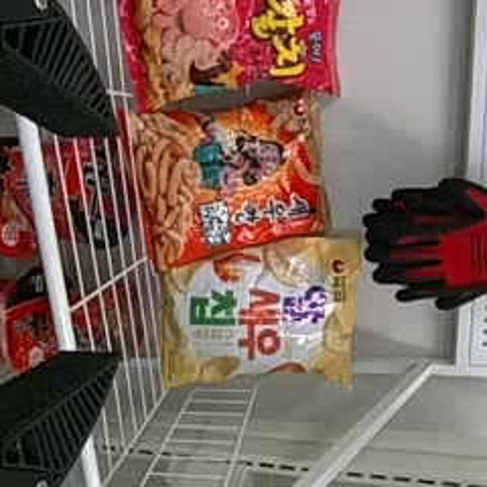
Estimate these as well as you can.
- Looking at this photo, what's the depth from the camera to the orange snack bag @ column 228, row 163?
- About 18.1 in.
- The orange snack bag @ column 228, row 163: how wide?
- About 7.8 in.
